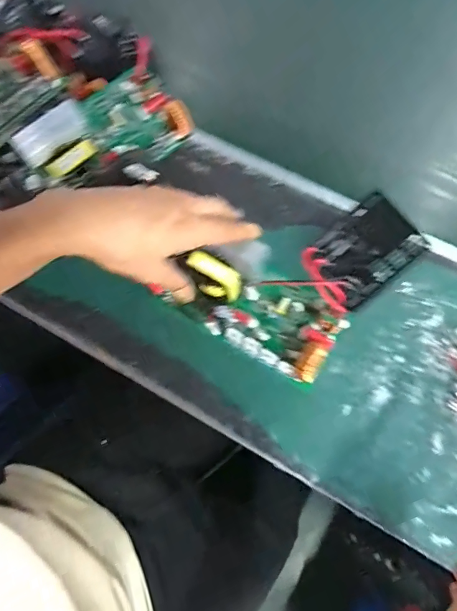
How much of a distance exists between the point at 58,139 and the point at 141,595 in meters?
0.479

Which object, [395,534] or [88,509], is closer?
[395,534]

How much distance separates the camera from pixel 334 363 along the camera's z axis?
411mm

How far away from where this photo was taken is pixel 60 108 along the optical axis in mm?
431

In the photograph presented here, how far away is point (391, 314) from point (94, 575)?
376mm

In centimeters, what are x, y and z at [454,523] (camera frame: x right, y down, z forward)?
(19.7, 19.0, 35.6)

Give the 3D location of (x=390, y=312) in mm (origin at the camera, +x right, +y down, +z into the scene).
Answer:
(166, 7, 424)

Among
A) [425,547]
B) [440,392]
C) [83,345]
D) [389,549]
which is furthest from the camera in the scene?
[389,549]

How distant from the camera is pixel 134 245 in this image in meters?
0.325

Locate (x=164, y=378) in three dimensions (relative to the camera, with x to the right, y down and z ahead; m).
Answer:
(-0.064, 0.073, 0.422)

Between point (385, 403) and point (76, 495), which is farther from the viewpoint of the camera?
point (76, 495)

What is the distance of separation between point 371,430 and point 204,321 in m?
0.193

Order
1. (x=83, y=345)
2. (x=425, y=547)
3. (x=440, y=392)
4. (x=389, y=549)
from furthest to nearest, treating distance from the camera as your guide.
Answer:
(x=389, y=549), (x=83, y=345), (x=440, y=392), (x=425, y=547)

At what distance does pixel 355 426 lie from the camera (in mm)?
391

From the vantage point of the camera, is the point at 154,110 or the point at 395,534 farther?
the point at 154,110

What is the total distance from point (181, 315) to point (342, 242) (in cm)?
17.7

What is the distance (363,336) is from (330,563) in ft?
2.896

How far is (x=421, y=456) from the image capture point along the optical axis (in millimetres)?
378

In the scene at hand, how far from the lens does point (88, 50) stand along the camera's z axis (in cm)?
51.1

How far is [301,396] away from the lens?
0.404 metres

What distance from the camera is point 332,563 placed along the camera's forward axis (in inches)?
40.74

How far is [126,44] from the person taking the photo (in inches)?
20.21

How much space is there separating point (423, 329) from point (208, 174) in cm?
29.5
